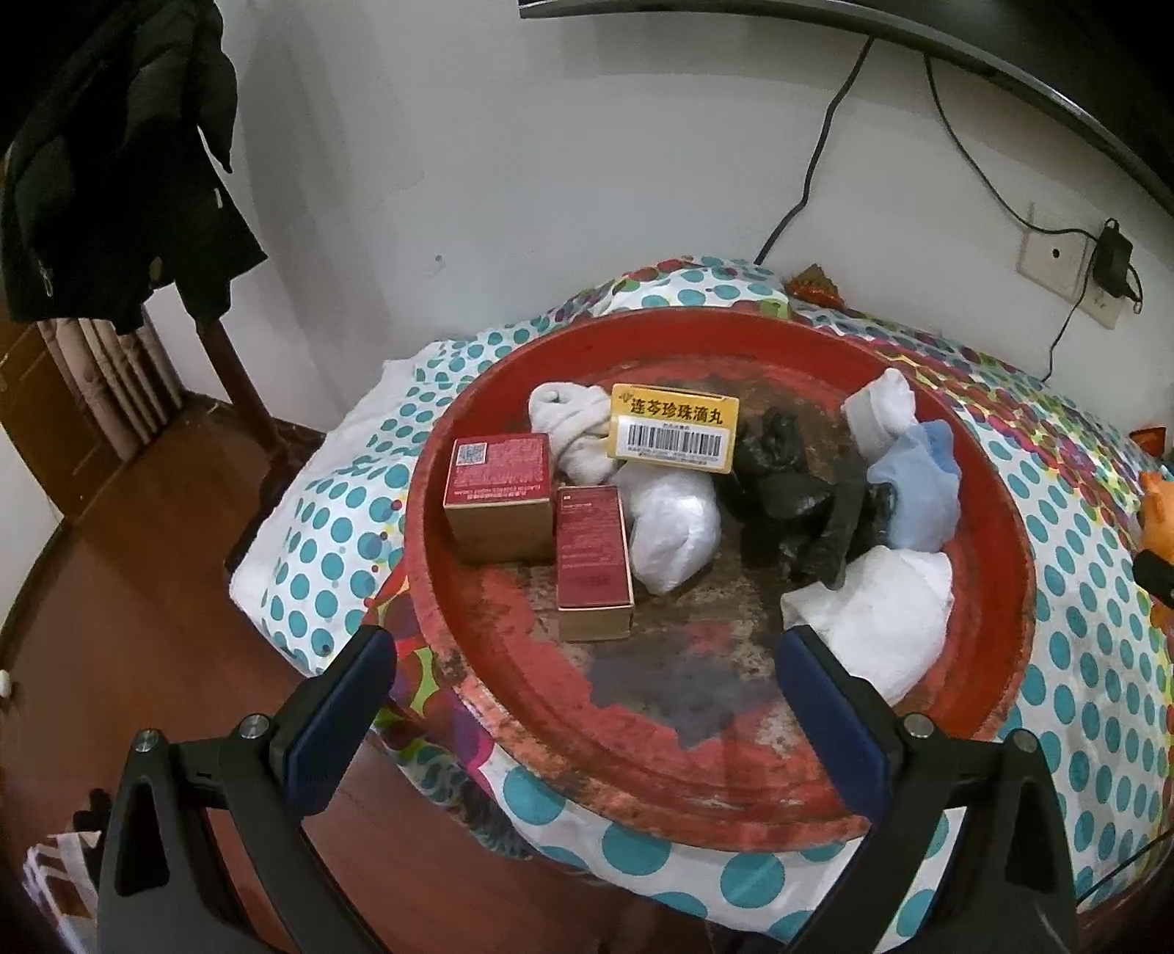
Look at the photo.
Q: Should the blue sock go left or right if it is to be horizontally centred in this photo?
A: left
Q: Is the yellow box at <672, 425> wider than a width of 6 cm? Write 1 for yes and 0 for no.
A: 0
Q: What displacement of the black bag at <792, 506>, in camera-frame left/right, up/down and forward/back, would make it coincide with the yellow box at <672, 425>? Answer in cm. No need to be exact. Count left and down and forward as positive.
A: [+5, -3, +1]
